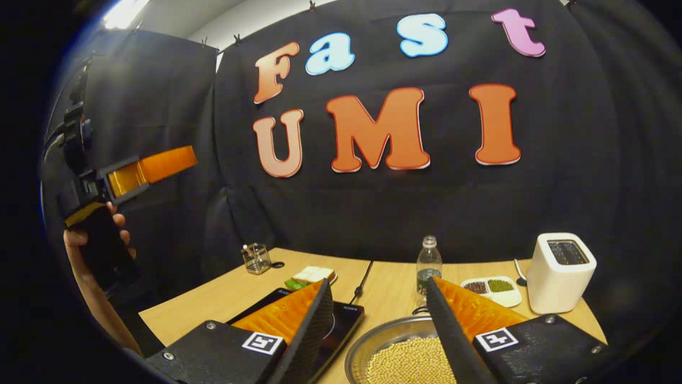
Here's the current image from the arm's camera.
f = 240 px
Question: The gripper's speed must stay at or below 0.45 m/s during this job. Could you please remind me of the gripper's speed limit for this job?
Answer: The gripper's speed limit is 0.45 m/s.

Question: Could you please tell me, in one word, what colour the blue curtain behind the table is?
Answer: Black

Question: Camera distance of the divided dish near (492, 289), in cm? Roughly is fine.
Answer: 47 cm.

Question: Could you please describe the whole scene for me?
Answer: A wooden table stands in front of a black curtain decorated with large colourful letters. On it are a metal pan of small yellow grains or beans, a flat black appliance, a clear bottle, a white divided dish and a white boxy device. A hand holding a device with an orange tip is visible on the left.

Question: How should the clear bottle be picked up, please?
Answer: Grip its body gently, keeping it upright.

